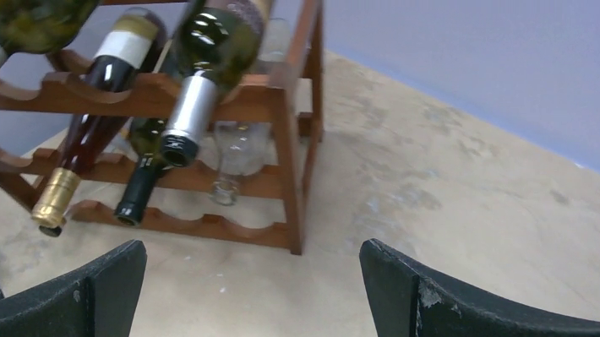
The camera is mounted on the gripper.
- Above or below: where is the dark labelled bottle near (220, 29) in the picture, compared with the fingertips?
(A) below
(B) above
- B
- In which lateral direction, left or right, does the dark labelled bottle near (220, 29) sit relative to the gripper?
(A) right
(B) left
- B
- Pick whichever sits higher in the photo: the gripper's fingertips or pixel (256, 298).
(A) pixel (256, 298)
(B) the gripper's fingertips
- B
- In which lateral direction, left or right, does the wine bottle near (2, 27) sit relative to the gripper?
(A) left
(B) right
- A
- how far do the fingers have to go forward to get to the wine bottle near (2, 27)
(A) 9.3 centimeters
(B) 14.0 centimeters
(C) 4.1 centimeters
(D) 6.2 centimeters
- B
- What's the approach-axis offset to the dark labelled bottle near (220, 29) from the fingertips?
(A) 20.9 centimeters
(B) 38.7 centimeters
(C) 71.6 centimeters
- A
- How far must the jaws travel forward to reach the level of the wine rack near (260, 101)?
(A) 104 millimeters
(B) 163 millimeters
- B
